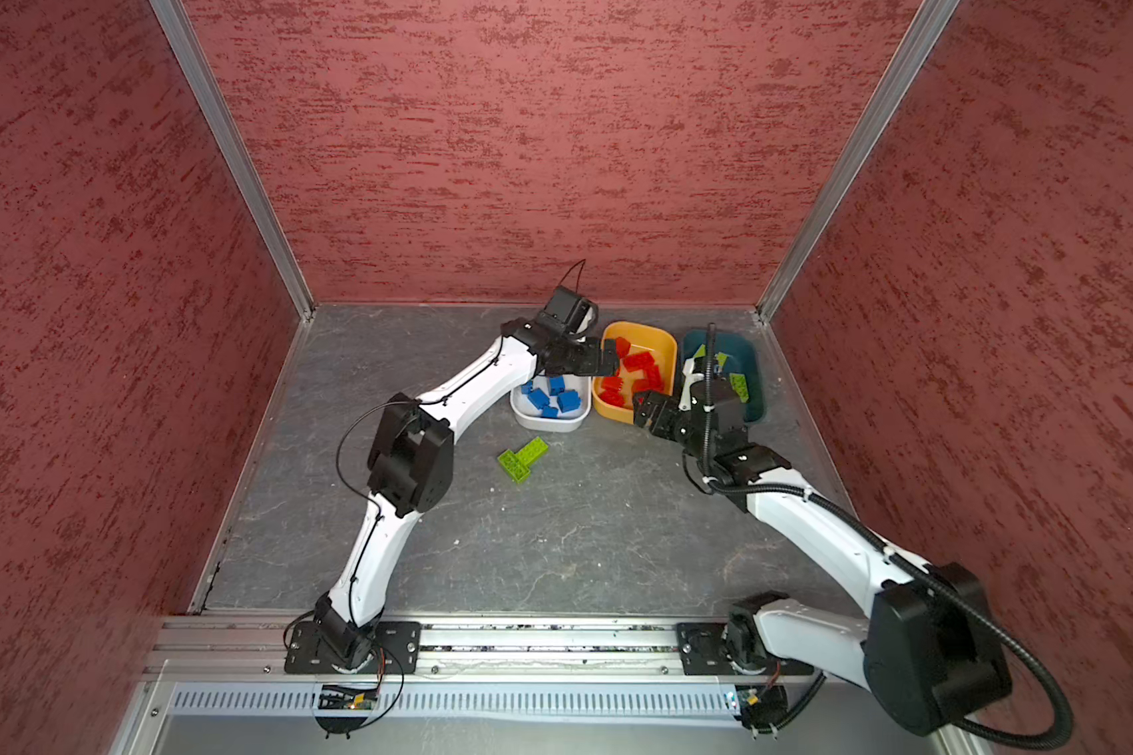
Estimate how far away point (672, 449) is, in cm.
99.4
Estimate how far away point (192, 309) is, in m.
0.841
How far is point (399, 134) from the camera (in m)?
0.921
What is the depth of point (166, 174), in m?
0.776
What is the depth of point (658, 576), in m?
0.833
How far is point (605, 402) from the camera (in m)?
0.981
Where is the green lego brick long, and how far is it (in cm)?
(532, 452), 96.3 cm
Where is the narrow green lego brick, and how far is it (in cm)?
(513, 465), 94.6 cm
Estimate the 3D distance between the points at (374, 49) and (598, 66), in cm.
37.9
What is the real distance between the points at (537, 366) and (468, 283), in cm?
57.7
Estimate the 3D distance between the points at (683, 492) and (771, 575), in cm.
19.2
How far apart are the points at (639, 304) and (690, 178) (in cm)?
37.0
